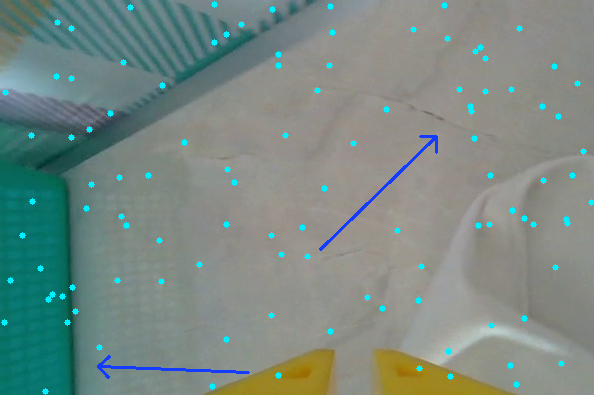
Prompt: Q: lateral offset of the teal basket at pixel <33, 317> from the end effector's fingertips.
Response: 270 millimeters left or so.

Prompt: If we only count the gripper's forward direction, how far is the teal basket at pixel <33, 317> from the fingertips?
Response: 217 millimeters along the approach axis.

